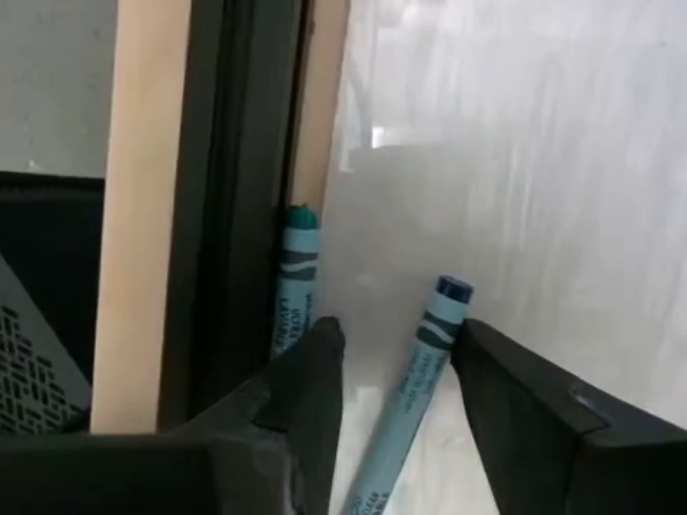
Prompt: what depth is the teal-blue crayon at (401,408) at
Response: 99 mm

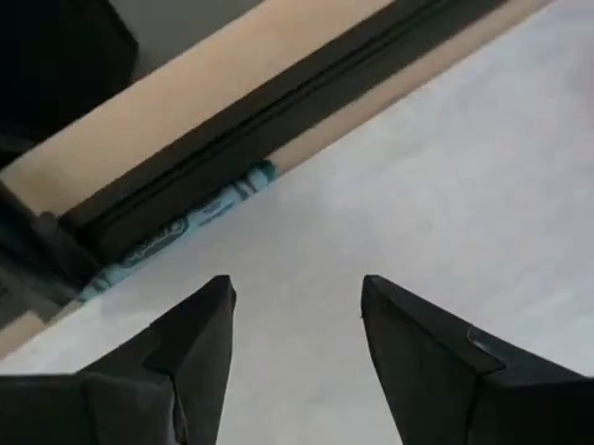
Prompt: what depth is pixel (430,210) at
Response: 162 mm

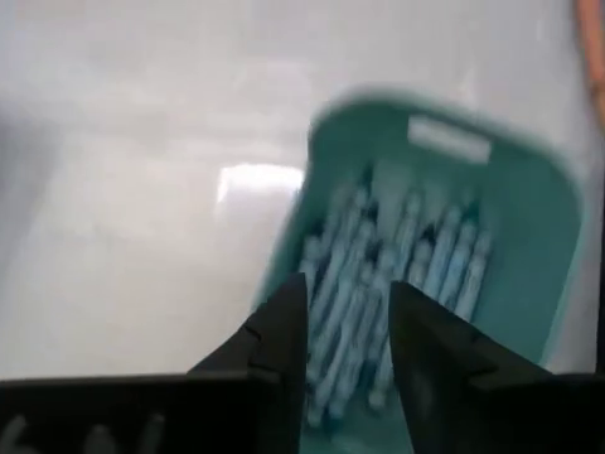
Prompt: what depth is the teal basket at (535,240) at
Response: 165 mm

